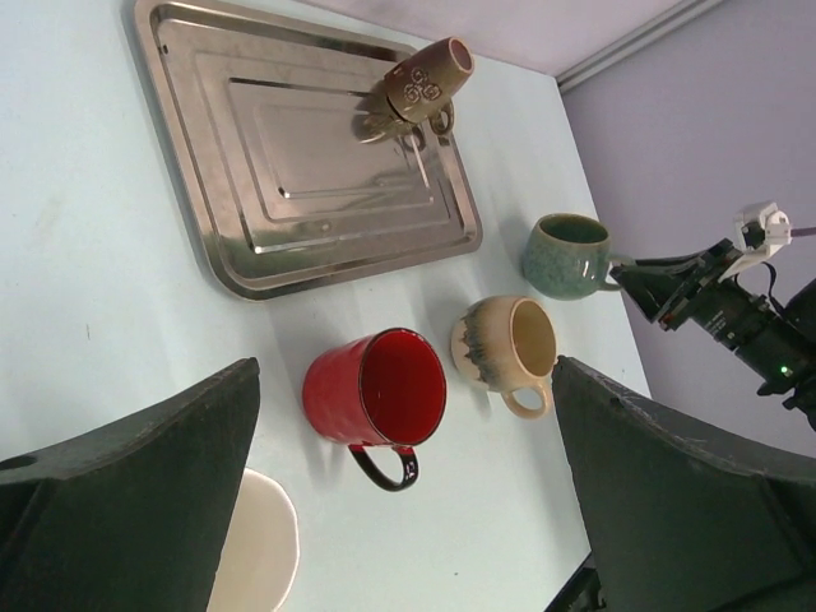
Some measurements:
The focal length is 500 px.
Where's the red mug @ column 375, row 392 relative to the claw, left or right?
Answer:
left
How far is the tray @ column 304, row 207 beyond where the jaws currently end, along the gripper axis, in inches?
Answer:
10.9 inches
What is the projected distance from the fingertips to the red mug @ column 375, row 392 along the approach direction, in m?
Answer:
0.146 metres
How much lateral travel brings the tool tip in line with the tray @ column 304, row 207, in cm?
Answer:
left 9.5 centimetres
